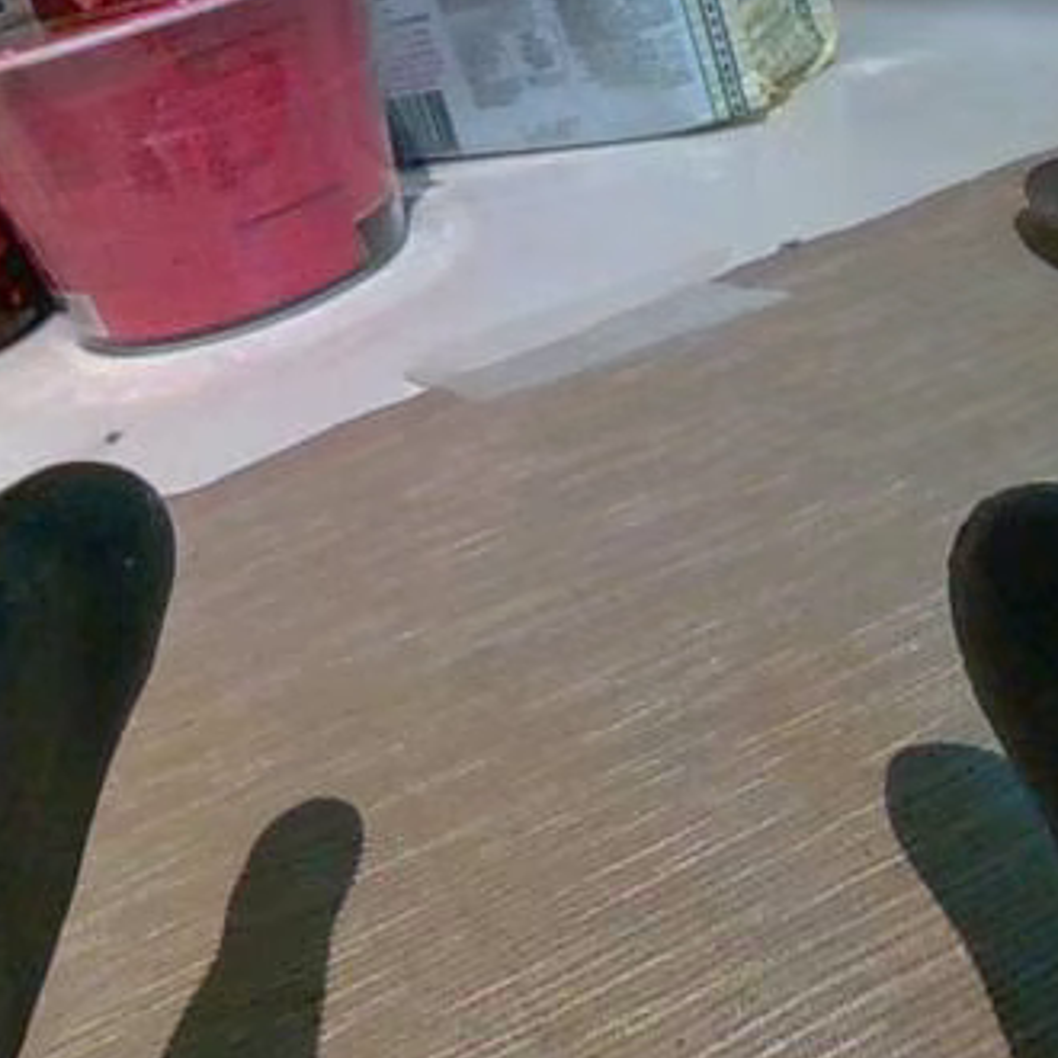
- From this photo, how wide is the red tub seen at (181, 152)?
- Roughly 10.4 centimetres.
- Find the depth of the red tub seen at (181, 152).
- Roughly 32.2 centimetres.
